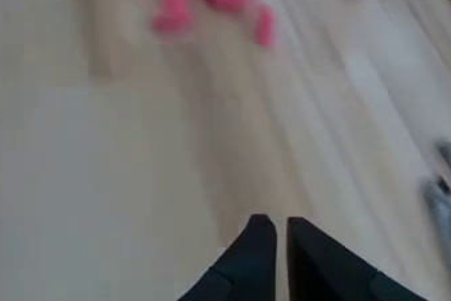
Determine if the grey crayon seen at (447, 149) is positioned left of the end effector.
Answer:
no
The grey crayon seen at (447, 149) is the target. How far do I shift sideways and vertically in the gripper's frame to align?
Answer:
To center the grey crayon seen at (447, 149) on the tool axis, the gripper moves 11.7 centimetres right and 3.4 centimetres down.
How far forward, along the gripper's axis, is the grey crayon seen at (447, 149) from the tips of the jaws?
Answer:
Only counting the approach direction, the grey crayon seen at (447, 149) is forward of the fingertip plane by 16.3 centimetres.
